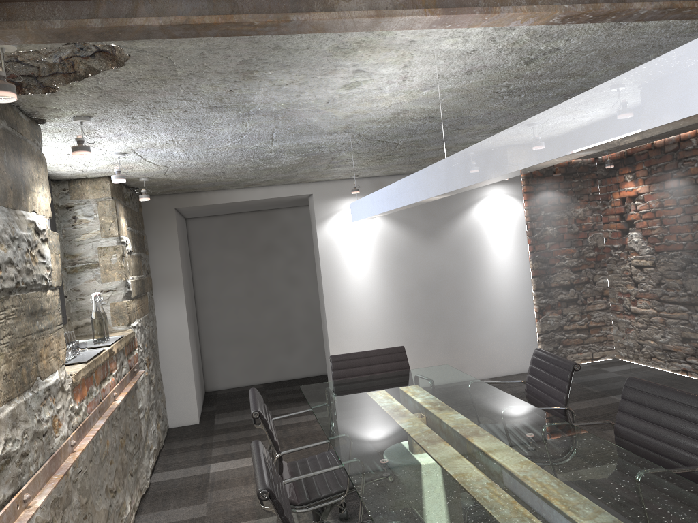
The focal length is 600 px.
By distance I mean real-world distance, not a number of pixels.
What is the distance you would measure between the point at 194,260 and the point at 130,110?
14.9 ft

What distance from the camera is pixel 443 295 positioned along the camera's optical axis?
6081mm

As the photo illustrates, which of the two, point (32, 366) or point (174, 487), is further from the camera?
point (174, 487)

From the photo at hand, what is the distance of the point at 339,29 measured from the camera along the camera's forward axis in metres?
1.61

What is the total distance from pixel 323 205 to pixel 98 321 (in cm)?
276

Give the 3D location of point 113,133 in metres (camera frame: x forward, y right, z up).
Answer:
(2.92, -1.14, 0.62)

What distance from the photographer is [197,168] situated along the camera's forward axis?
426 cm

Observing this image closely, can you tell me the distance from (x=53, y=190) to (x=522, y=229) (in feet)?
14.3

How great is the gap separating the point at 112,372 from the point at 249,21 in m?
2.53

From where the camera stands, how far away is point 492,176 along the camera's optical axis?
5.45 feet

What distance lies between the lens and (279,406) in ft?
19.5

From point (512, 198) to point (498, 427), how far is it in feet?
13.7

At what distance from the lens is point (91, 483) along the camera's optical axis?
9.03 feet

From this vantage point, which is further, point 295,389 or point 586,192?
point 295,389

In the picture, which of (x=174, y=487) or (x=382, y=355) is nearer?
(x=382, y=355)

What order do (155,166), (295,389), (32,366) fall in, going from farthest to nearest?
(295,389), (155,166), (32,366)

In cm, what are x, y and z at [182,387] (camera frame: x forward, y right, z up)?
(559, -154, -117)

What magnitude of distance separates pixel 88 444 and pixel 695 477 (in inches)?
96.2

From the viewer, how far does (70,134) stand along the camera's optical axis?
2.85m

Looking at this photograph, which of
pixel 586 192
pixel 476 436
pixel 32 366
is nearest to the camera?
pixel 32 366

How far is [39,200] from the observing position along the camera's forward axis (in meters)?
2.46

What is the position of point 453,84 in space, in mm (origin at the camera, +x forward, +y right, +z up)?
(2677, 463, 783)

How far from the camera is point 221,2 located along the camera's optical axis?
4.98 ft
